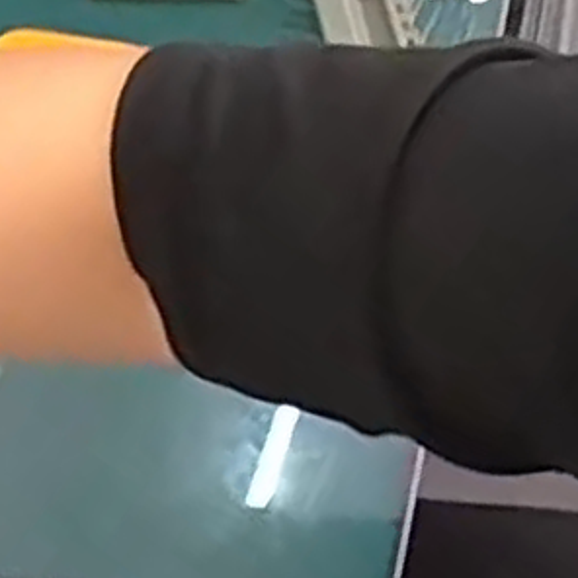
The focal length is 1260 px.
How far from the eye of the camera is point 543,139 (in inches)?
11.69

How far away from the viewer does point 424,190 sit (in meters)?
0.301

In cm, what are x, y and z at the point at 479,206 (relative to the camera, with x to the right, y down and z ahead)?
(4.5, -2.0, 29.8)

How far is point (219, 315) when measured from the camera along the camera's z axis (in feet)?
1.093

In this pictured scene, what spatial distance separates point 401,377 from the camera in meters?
0.313

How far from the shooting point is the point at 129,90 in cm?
33.3

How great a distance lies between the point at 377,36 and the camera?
2.208 feet

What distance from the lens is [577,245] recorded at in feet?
0.954

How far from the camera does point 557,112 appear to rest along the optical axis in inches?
11.75

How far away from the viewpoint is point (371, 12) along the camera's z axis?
0.671m
